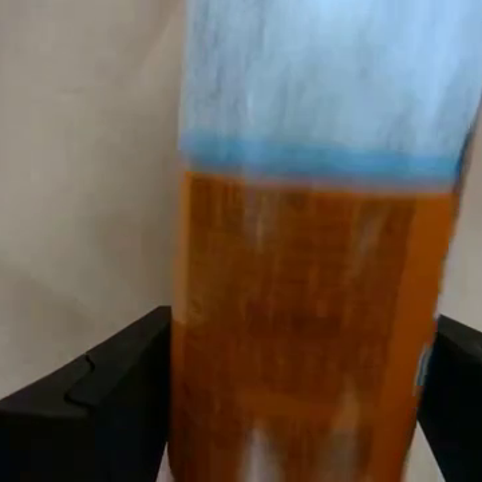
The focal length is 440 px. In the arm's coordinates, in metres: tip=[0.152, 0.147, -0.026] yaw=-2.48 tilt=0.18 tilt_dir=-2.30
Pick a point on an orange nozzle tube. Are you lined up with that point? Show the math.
Orange nozzle tube: pixel (305, 322)
Where the gripper would land: (288, 315)
Error right in the image ≈ -0.008 m (as if seen from straight overhead; perspective puts the point's pixel right of the landing spot)
Error up in the image ≈ 0.020 m
Image right, in the arm's axes = (cos(yaw), sin(yaw)) = (cos(-2.48), sin(-2.48)) = (-0.789, -0.614)
Image up, in the arm's axes = (-sin(yaw), cos(yaw)) = (0.614, -0.789)
Move = error right × image right + error up × image up = -0.008 × (-0.789, -0.614) + 0.020 × (0.614, -0.789) = (0.019, -0.011) m
Target = tip + move = (0.152, 0.147) + (0.019, -0.011) = (0.171, 0.136) m
Length of the move = √(0.019² + (-0.011)²) = 0.022 m
Lined up (within 0.02 m)? 0.022 ≥ 0.02, so no
